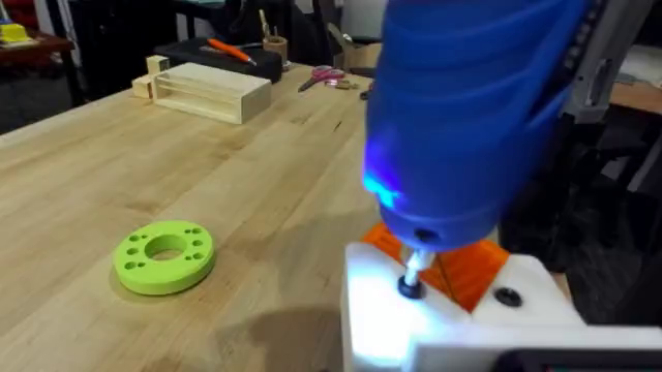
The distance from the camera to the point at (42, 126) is 0.58 metres.
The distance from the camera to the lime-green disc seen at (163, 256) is 0.37 metres.
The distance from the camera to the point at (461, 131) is 0.10 metres.
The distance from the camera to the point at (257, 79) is 0.71 metres.
